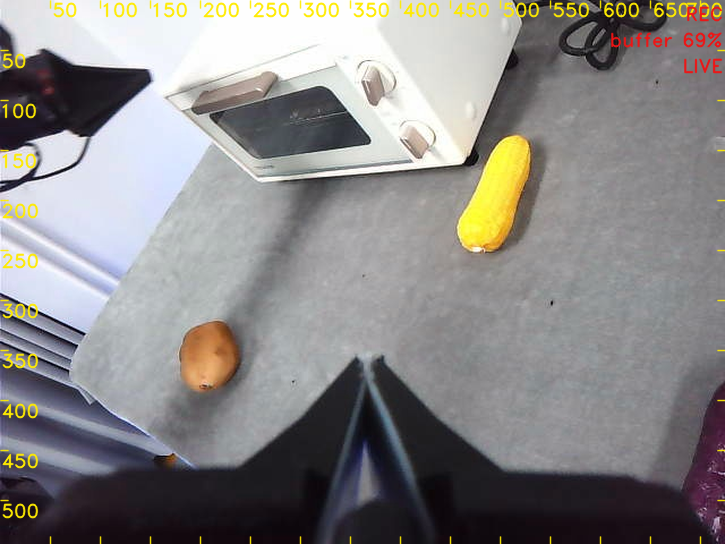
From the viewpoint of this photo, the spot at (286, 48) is 47.0 cm away.
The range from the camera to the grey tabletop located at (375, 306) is 52.5 cm.
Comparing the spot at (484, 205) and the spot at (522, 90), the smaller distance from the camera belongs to the spot at (484, 205).
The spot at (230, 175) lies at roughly 87.1 cm from the camera.
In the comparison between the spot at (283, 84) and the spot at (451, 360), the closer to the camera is the spot at (451, 360).
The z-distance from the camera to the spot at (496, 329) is 43.2 cm.
